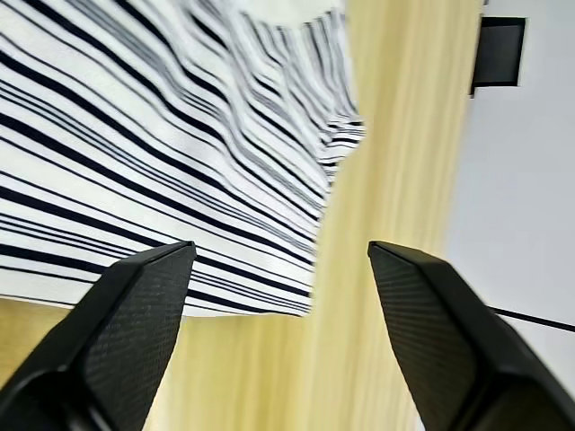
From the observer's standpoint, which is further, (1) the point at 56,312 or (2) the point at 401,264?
(1) the point at 56,312

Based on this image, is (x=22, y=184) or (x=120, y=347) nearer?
(x=120, y=347)

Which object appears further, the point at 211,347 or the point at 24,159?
the point at 211,347

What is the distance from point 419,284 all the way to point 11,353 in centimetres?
13.6

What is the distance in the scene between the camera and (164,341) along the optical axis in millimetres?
81

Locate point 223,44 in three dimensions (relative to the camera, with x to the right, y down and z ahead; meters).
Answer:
(-0.032, -0.099, 0.143)

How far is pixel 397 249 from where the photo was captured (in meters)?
0.09

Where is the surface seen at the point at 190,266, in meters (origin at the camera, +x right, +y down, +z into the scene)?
(-0.034, 0.012, 0.099)

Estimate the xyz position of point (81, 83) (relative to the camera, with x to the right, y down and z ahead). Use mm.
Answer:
(-75, -55, 100)

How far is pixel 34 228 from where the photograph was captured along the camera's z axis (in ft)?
0.32

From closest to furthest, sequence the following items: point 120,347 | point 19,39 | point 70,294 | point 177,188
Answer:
point 120,347
point 19,39
point 70,294
point 177,188

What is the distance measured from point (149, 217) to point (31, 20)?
0.257 ft

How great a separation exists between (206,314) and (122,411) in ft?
0.33

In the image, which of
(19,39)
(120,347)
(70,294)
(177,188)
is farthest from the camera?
(177,188)

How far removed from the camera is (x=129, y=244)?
0.403 feet

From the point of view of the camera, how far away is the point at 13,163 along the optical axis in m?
0.09

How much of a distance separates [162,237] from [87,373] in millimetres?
90

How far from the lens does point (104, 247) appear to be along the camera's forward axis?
0.12 metres

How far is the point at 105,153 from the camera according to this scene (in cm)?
11.0

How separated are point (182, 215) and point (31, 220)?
0.192 ft

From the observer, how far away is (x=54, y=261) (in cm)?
10.2

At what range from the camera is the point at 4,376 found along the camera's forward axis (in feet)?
0.30

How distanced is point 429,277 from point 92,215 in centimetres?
12.2
